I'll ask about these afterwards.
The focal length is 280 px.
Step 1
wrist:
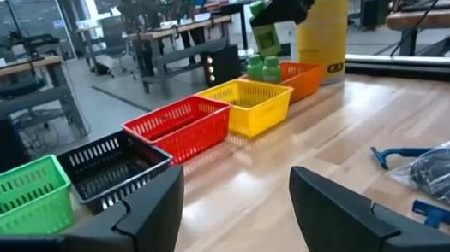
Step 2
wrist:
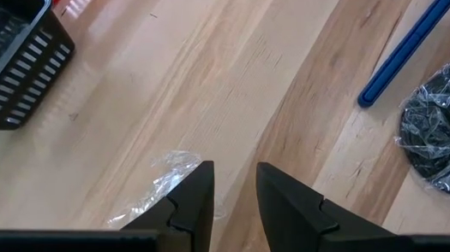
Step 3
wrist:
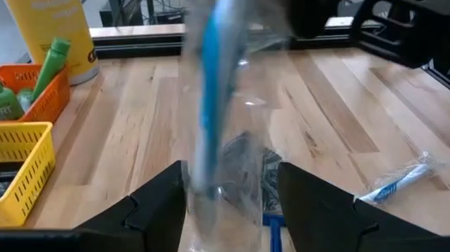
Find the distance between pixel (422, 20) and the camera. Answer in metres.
I'd say 0.128 meters.

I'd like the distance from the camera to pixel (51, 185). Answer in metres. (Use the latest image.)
Its depth is about 0.310 meters.

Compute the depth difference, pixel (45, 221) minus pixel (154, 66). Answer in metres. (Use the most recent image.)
Close to -0.264 meters.

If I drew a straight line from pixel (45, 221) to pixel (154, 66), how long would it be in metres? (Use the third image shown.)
About 0.344 meters apart.

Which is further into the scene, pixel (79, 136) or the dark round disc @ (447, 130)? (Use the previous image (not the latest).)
It would be pixel (79, 136).

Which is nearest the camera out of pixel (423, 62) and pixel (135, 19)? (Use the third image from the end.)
Pixel (423, 62) is in front.

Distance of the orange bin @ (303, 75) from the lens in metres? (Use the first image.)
Roughly 0.564 meters from the viewpoint.

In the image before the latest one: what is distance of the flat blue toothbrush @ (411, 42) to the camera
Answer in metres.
Maybe 0.180 meters.

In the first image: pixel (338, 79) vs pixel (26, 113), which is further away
Pixel (26, 113), it's more distant.

